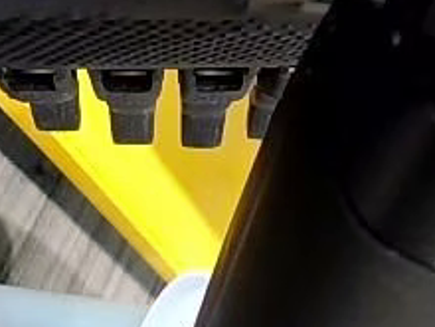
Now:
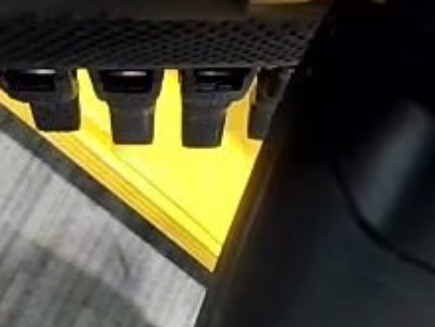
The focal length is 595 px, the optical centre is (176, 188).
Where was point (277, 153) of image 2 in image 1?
on the gripper
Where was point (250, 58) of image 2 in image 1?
on the gripper
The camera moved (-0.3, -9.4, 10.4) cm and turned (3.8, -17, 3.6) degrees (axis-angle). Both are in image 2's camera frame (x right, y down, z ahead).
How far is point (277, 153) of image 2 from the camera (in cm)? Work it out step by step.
Match in image 1: it moves with the camera, so can't triangulate
Estimated depth ≈ 6.4 cm
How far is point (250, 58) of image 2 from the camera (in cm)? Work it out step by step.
Match in image 1: it moves with the camera, so can't triangulate
Estimated depth ≈ 9.2 cm
